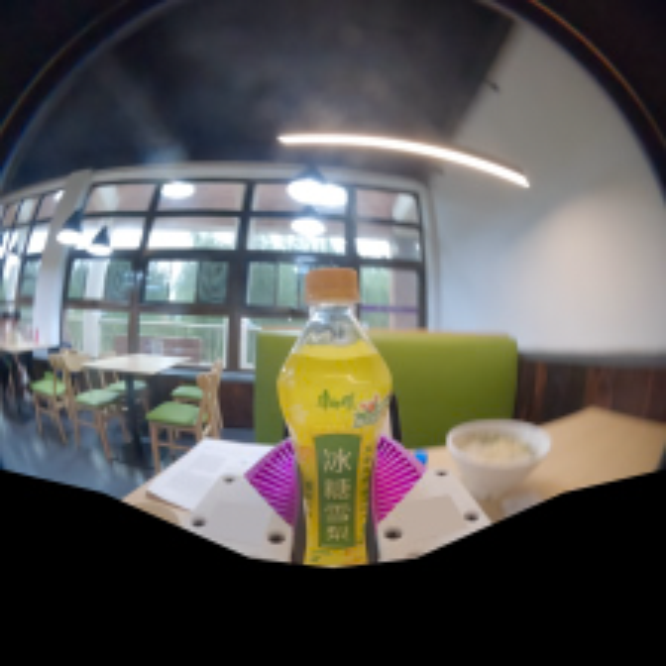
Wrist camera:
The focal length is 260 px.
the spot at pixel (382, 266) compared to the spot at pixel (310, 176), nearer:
spot at pixel (310, 176)
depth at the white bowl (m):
0.32
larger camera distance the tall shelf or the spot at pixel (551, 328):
No tall shelf in view
